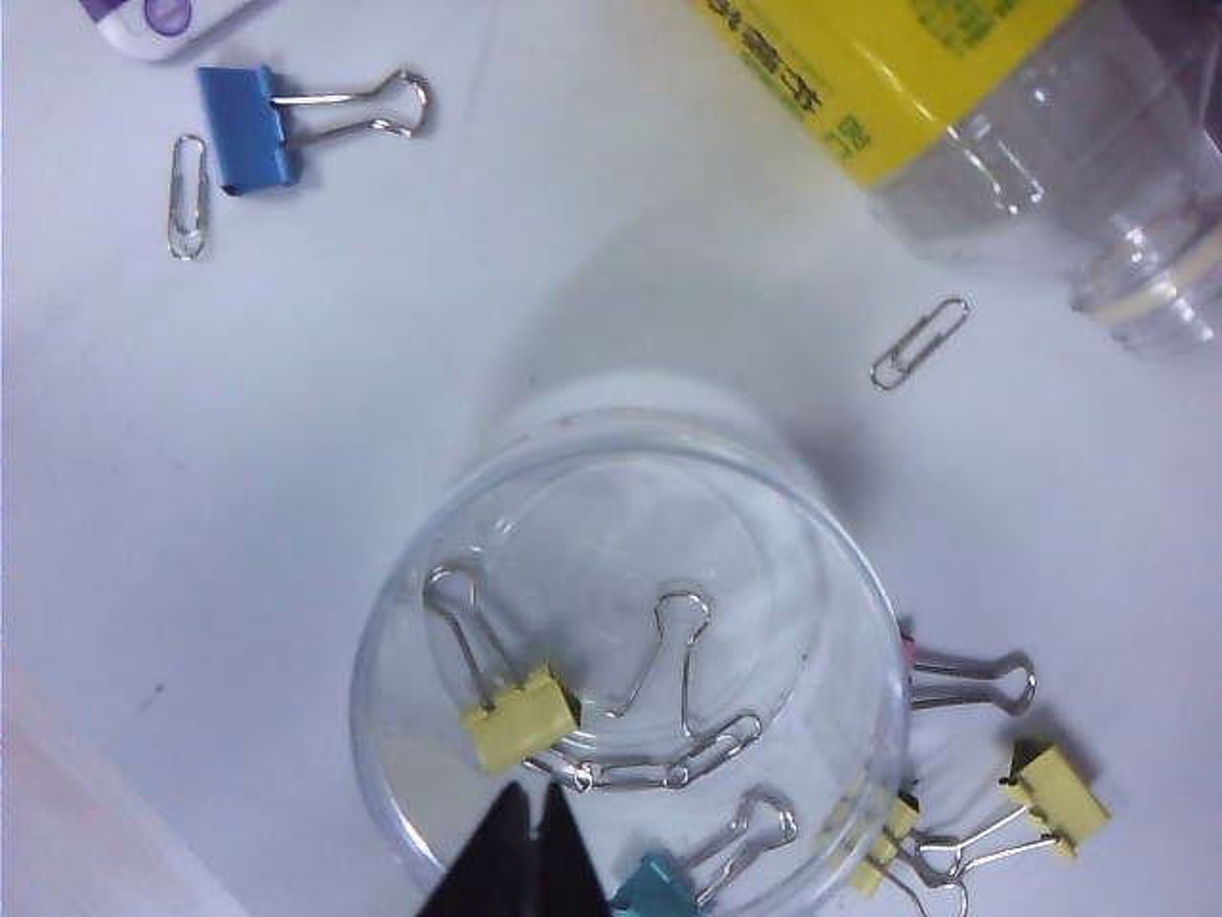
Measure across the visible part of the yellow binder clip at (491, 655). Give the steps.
True span ≈ 5.0 cm
Opposite edges: (446, 564), (539, 750)
Span in pixels = √((539 − 446)² + (750 − 564)²) = 208 px
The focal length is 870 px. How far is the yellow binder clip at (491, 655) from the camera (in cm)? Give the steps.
Depth = focal length × true span / span in pixels = 870 × 5.0 / 208 = 20.9 cm
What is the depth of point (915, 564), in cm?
21.8
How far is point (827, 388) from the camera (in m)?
0.211
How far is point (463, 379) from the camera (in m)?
0.208
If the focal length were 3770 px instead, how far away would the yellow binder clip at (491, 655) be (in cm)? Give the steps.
Depth = focal length × true span / span in pixels = 3770 × 5.0 / 208 = 90.6 cm
